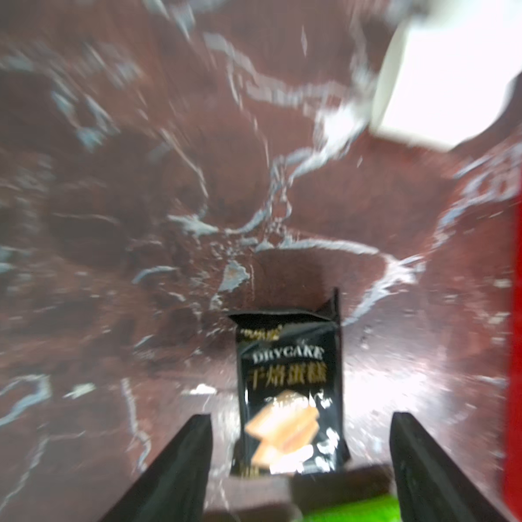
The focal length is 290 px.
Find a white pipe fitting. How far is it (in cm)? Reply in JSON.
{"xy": [459, 53], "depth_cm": 9.2}
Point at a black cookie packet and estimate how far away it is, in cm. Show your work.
Pixel: (288, 341)
Opposite edges: (280, 309), (290, 473)
Size in pixels = √((290 - 280)² + (473 - 309)²) = 164 px
Actual size ≈ 6.5 cm
Distance = focal length × actual size / size in pixels = 290 × 6.5 / 164 = 11.5 cm
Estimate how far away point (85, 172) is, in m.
0.116
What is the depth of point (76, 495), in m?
0.128
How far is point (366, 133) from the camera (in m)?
0.125
